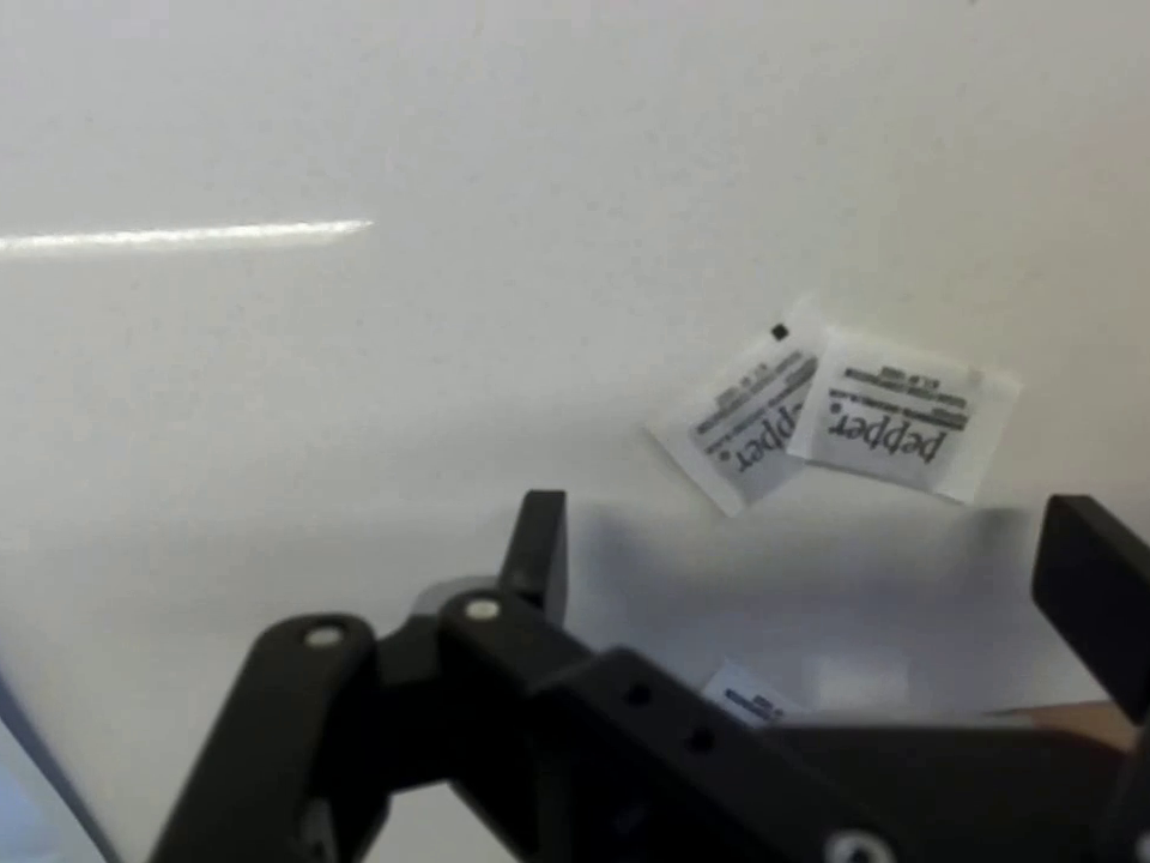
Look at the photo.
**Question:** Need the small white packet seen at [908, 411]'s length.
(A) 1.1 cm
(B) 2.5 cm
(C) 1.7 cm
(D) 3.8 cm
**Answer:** D

